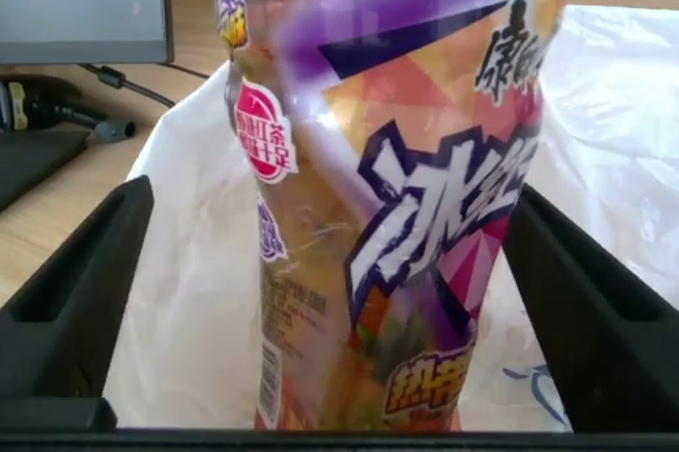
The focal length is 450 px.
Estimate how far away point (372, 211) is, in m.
0.07
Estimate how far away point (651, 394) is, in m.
0.07
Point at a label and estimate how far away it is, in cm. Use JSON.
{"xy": [261, 123], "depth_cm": 7.8}
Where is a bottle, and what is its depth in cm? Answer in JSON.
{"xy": [383, 95], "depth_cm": 6.6}
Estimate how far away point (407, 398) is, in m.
0.10
